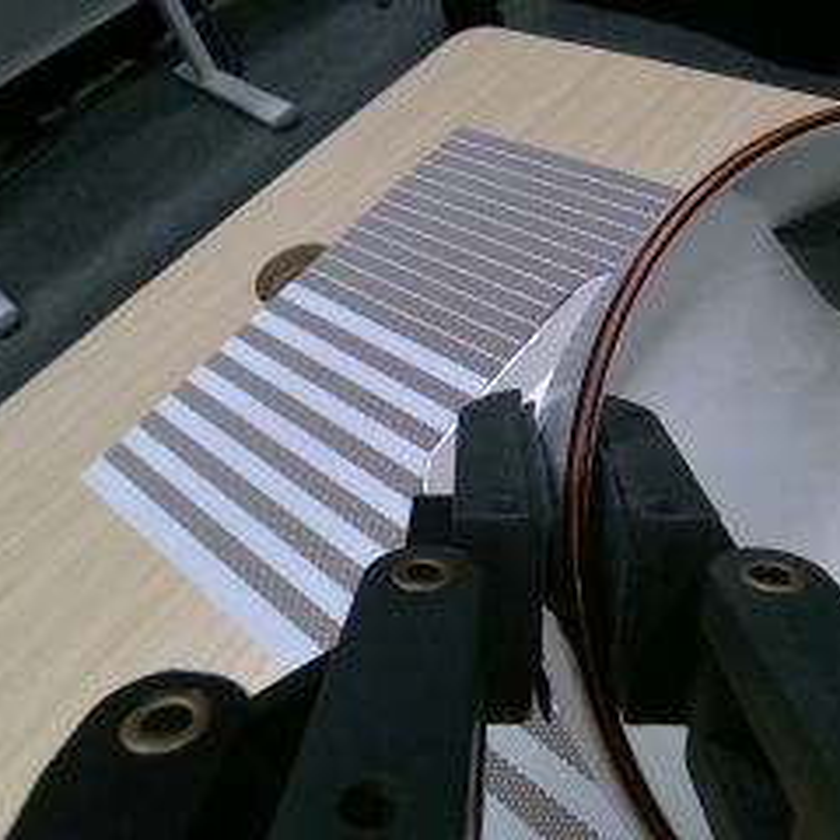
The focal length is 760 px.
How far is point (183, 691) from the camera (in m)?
0.060
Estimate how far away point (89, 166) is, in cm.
188.5
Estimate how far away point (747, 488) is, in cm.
15.3
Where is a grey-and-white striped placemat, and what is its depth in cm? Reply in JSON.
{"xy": [260, 474], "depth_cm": 35.0}
